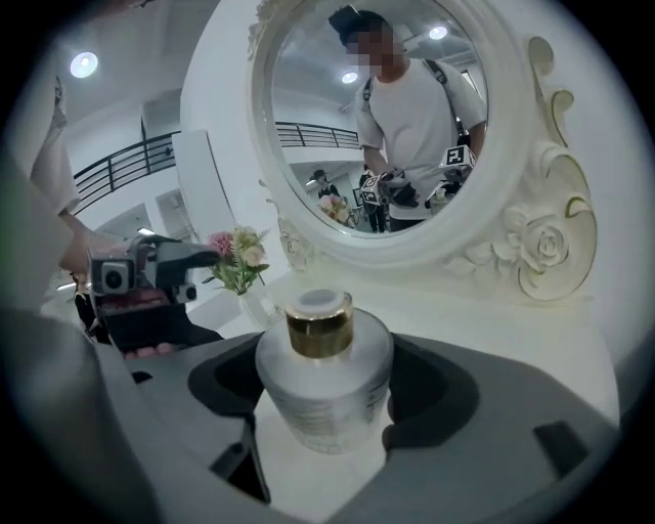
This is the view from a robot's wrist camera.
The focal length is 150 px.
Please identify which of point (276, 210) and point (259, 336) is nearest the camera.
Answer: Point (259, 336).
Point (337, 347) is how far from the camera?
Answer: Around 6.0 cm.
Can you see a small frosted bottle?
Answer: Yes.
